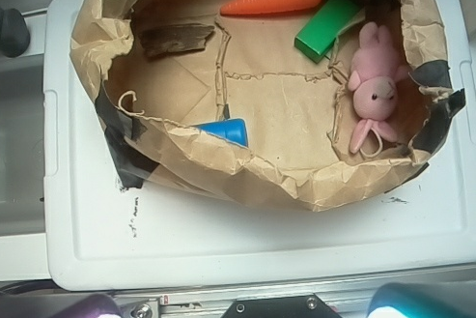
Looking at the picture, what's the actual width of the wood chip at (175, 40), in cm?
Probably around 2.7 centimeters.
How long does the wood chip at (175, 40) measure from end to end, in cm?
Roughly 6.5 centimeters at its longest.
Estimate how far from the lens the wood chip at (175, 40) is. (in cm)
28.5 centimeters.
